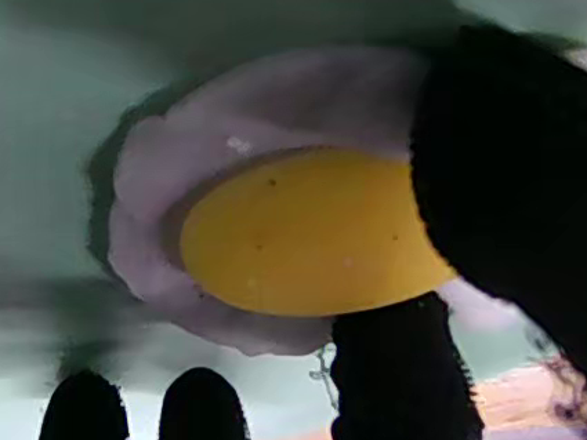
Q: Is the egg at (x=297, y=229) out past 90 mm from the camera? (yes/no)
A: yes
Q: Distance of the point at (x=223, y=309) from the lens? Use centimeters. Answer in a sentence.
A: Seen from the camera, the point at (x=223, y=309) lies at a depth of 13.3 cm.
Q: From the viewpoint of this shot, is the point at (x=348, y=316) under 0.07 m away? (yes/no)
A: no
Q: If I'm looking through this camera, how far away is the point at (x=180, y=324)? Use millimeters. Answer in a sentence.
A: The camera sees the point at (x=180, y=324) at a depth of 139 mm.
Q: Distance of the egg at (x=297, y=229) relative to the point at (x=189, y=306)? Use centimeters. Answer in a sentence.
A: The Euclidean distance from the point at (x=189, y=306) to the egg at (x=297, y=229) measures 2.9 cm.
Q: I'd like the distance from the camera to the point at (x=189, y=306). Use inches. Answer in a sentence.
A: From where the picture was taken, the point at (x=189, y=306) is about 5.2 in away.
